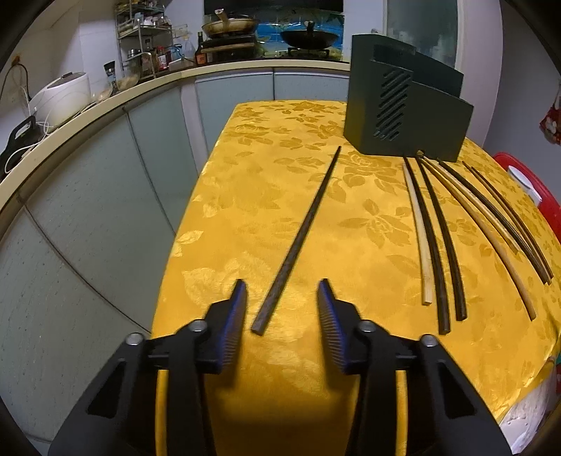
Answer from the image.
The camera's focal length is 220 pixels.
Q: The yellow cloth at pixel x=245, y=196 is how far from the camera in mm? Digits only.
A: 194
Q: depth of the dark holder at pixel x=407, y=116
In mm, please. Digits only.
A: 215
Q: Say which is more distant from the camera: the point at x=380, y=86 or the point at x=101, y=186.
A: point at x=101, y=186
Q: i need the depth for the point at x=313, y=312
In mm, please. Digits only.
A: 119
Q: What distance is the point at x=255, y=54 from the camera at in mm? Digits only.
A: 846
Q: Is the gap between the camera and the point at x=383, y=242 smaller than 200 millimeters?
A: yes
